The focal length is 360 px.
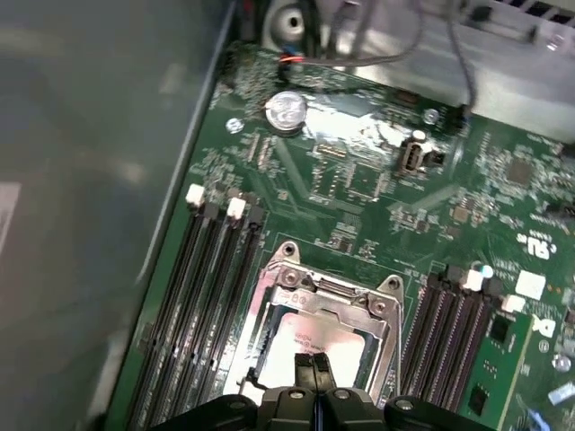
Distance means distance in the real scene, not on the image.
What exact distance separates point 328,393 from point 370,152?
0.118 meters

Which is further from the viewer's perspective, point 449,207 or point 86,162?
point 449,207

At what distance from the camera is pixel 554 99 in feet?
0.633

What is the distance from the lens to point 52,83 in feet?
0.274

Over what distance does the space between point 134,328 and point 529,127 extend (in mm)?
238

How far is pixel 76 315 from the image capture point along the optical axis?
0.130 m

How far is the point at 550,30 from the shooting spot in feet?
0.633

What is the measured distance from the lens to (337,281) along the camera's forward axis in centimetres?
17.5

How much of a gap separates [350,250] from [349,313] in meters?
0.031

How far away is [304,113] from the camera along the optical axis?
17.6 cm

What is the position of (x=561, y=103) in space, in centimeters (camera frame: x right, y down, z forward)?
(15.0, -6.4, 19.3)

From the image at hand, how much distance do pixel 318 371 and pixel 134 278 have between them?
96 mm

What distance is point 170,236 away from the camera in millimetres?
183

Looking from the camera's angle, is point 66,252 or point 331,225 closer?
point 66,252

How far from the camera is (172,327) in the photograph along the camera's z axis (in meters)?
0.181

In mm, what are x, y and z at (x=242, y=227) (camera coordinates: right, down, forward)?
(-22, 4, 178)

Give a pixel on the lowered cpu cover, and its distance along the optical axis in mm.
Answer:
(325, 289), 175 mm

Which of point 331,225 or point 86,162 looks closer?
point 86,162
